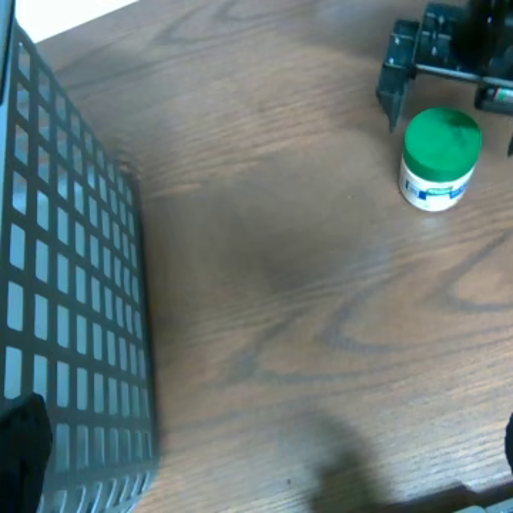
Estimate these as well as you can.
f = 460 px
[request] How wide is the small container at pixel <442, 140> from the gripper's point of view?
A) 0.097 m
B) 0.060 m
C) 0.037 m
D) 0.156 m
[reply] B
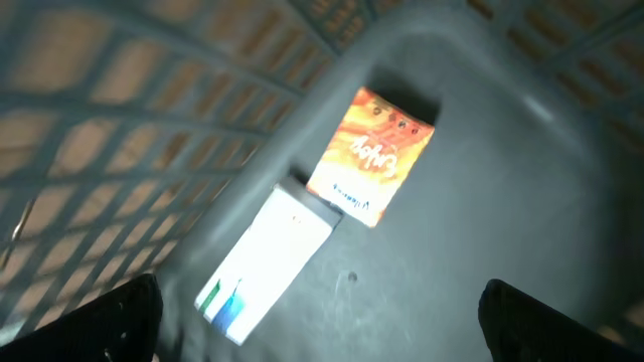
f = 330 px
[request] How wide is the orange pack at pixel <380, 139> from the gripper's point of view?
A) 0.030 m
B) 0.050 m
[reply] B
